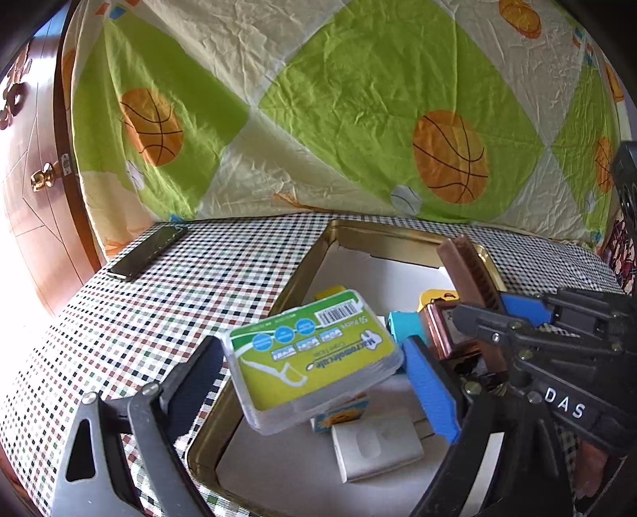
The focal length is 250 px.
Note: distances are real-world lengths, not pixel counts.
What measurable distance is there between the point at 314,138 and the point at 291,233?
0.152 meters

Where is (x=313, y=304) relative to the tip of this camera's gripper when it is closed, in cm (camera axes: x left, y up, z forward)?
(-0.1, 1.9, -1.0)

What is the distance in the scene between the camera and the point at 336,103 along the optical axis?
0.285 m

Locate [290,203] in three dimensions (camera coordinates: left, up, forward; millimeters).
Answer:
(35, 119, 409)

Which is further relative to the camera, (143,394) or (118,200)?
(118,200)

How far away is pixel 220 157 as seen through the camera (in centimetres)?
35.0

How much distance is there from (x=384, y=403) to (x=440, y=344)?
0.182ft

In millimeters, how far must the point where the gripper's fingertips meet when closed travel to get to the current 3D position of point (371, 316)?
35

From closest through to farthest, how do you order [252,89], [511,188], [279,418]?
[279,418] → [252,89] → [511,188]

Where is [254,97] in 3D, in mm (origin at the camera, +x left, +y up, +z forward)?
(85, 264, 292)

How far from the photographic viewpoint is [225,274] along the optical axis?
0.287m

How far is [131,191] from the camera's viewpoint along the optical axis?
15.08 inches

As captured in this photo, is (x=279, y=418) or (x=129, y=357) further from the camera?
(x=129, y=357)

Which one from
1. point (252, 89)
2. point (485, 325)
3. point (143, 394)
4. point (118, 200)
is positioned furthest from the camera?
point (118, 200)

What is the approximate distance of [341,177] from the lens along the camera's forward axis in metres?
0.373

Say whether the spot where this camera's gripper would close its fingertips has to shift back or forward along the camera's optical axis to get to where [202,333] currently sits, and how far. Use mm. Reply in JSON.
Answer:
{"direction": "forward", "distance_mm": 79}

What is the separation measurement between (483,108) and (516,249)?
0.258 m

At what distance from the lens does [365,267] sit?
0.278 metres

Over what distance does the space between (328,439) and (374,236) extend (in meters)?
0.224

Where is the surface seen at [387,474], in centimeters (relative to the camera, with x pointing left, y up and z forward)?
(-4.6, -12.2, 10.3)

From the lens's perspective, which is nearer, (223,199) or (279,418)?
(279,418)

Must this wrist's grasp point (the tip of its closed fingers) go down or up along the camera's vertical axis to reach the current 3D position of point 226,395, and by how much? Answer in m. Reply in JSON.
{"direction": "down", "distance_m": 0.035}

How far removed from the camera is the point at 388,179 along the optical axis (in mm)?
361

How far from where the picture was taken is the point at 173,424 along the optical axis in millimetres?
60

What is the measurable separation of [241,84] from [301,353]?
0.377m

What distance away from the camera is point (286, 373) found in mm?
96

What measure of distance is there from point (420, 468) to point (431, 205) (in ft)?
1.292
